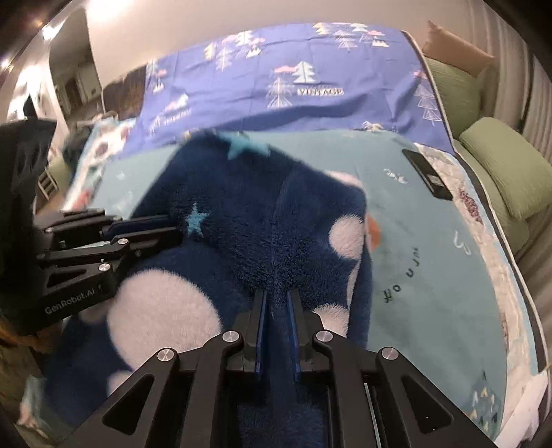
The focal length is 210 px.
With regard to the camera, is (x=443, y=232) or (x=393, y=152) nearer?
(x=443, y=232)

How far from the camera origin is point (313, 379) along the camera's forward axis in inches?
2.45

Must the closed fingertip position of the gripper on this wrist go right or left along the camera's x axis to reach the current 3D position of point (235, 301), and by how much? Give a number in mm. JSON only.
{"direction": "left", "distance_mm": 22}

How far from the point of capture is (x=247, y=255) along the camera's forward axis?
0.389 ft

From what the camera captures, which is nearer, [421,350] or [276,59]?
[421,350]

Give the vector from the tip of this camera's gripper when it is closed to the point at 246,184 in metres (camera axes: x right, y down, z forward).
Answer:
(-0.022, -0.074, 0.008)

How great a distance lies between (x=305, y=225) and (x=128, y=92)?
4.820 feet

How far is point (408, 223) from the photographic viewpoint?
0.237 m

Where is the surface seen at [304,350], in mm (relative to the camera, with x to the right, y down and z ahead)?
(10, 39, 69)

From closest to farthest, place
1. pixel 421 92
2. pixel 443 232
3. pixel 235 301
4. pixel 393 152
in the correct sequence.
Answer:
pixel 235 301
pixel 443 232
pixel 393 152
pixel 421 92

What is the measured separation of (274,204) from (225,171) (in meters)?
0.044

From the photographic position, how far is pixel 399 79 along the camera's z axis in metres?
0.574

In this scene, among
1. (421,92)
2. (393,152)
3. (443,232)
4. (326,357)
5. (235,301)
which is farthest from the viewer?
(421,92)

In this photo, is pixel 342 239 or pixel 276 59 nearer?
pixel 342 239

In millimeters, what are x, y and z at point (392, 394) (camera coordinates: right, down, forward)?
(33, 44, 43)

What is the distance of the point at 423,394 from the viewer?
0.131ft

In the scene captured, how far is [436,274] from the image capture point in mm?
194

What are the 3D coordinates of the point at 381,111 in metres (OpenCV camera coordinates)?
(0.361, -0.450, 0.576)

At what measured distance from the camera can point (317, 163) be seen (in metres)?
0.329

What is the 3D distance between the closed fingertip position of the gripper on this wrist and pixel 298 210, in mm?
56

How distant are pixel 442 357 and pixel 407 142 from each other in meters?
0.501

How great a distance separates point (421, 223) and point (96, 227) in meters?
0.359

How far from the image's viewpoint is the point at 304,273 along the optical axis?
114 mm

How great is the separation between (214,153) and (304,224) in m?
0.088

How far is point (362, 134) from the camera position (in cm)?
44.2

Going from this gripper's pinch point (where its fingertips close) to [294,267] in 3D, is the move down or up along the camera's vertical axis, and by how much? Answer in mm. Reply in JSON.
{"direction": "up", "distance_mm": 22}

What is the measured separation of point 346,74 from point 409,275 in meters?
0.831
